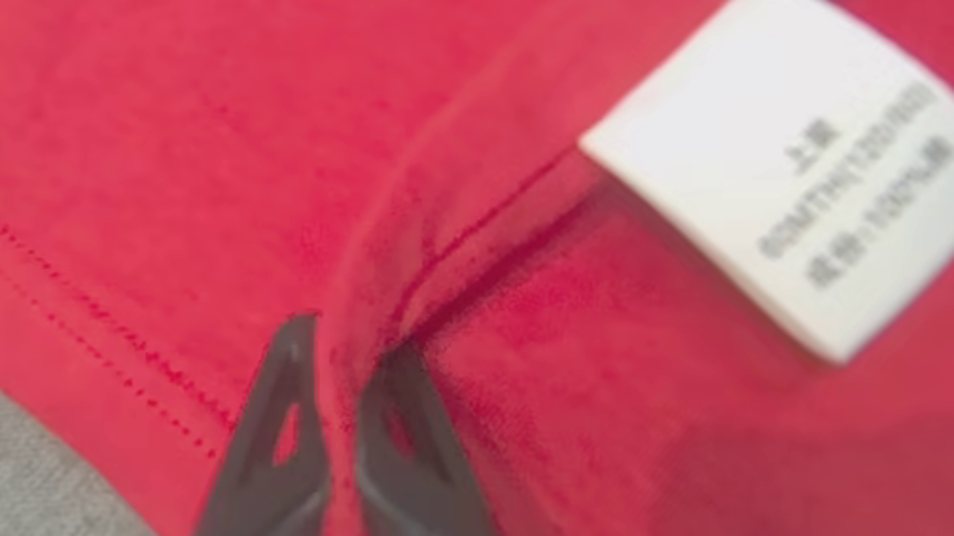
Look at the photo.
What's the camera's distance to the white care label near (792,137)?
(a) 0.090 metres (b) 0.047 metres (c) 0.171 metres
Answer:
a
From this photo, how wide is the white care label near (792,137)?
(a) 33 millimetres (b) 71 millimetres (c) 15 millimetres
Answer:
a
